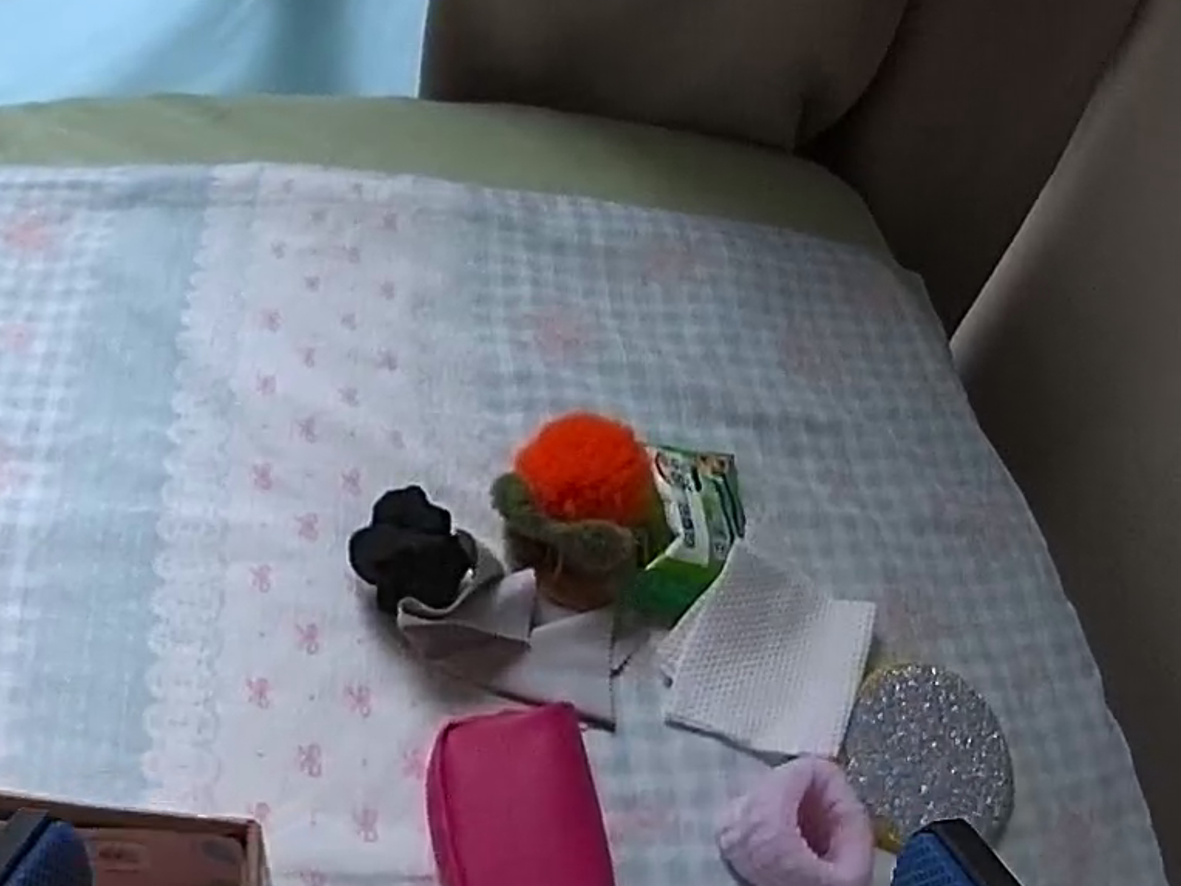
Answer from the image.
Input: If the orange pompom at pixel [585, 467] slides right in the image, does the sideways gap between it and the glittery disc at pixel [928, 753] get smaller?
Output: Yes.
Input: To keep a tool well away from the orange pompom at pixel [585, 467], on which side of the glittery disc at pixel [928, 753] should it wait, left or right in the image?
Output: Right.
